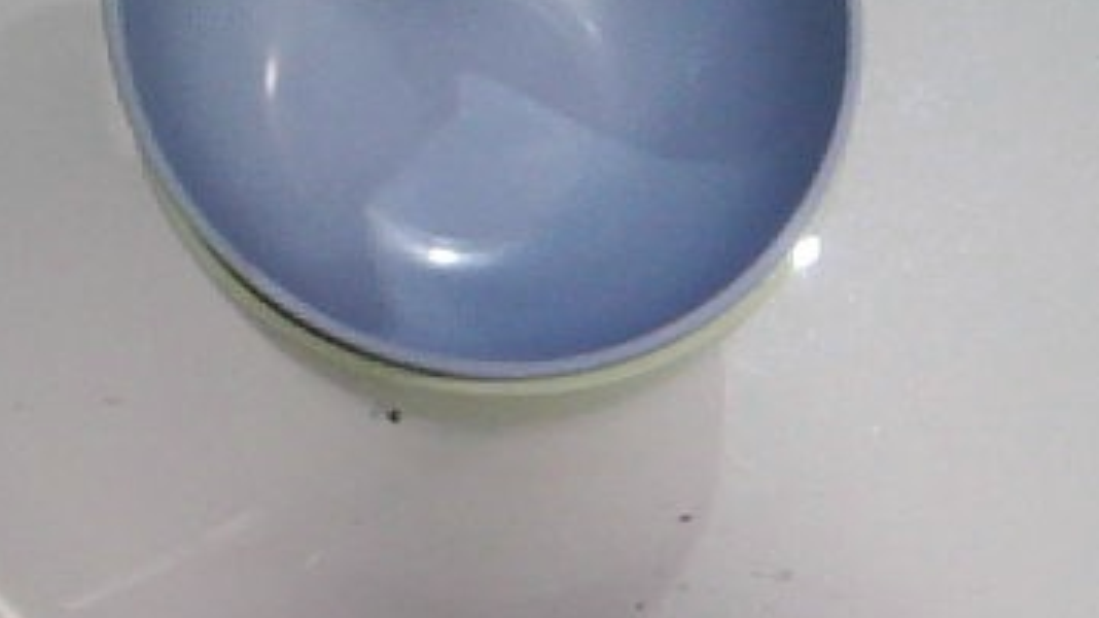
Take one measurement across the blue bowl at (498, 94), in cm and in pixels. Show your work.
Real size ≈ 13.1 cm
Edge pixels: (118, 81), (850, 81)
Size in pixels = 850 - 118 = 732 px
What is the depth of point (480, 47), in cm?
32.8
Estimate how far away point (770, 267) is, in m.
0.271
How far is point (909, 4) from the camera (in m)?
0.370
